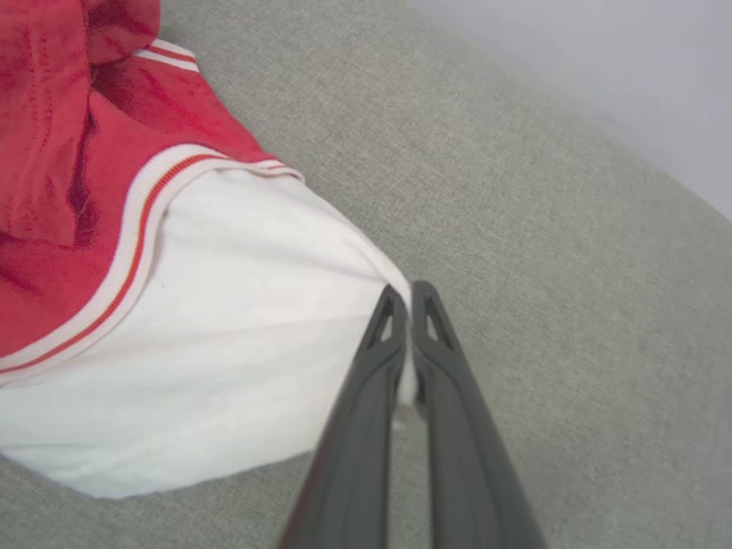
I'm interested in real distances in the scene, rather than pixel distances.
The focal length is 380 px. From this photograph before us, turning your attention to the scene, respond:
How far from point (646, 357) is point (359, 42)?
0.253 meters

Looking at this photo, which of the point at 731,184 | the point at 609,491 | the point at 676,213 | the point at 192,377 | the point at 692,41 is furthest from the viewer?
the point at 731,184

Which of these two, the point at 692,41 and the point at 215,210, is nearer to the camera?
the point at 215,210

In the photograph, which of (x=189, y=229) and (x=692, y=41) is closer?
(x=189, y=229)

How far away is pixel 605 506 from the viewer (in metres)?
0.166

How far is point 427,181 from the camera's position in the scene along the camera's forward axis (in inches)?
7.81

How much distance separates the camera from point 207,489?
0.468ft

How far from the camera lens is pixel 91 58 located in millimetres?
168

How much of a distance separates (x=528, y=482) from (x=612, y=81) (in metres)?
0.421

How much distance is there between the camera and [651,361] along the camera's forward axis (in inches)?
7.65

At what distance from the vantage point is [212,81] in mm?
192

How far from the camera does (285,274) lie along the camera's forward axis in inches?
5.48

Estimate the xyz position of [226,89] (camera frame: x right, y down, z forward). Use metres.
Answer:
(-0.070, -0.094, 0.192)

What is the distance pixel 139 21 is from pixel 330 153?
0.105 meters

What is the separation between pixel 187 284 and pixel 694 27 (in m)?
0.460

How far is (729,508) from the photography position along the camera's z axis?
0.180 m

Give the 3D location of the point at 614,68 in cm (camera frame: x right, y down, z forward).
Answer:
(26.4, -22.1, 36.1)

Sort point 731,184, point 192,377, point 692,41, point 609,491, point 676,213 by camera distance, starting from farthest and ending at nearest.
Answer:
point 731,184 > point 692,41 > point 676,213 > point 609,491 > point 192,377

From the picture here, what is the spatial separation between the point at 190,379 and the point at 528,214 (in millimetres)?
184

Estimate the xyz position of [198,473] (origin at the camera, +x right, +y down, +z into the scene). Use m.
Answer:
(-0.059, 0.071, 0.138)

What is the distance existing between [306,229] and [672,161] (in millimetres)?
491

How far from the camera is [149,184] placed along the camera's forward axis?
0.144 m
